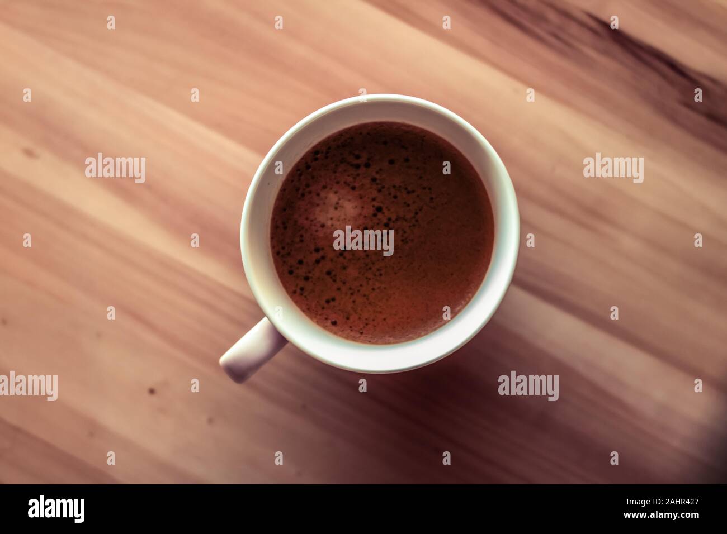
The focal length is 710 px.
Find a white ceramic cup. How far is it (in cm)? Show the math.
Pixel: (287, 310)
Edge pixels: (230, 376), (481, 136)
Apparent size = √((481 - 230)² + (376 - 136)²) = 347 px
Physical size ≈ 10.8 cm
Depth = focal length × physical size / apparent size = 710 × 10.8 / 347 = 22.1 cm
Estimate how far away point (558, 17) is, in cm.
25.2
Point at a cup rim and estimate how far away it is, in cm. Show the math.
Pixel: (504, 205)
Edge pixels: (240, 248), (519, 227)
Apparent size = √((519 - 240)² + (248 - 227)²) = 280 px
Physical size ≈ 8.4 cm
Depth = focal length × physical size / apparent size = 710 × 8.4 / 280 = 21.3 cm
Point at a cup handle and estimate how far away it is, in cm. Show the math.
Pixel: (252, 351)
Edge pixels: (227, 373), (276, 330)
Apparent size = √((276 - 227)² + (373 - 330)²) = 65 px
Physical size ≈ 2.0 cm
Depth = focal length × physical size / apparent size = 710 × 2.0 / 65 = 21.8 cm
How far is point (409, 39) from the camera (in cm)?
25.2
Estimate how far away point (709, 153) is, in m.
0.254
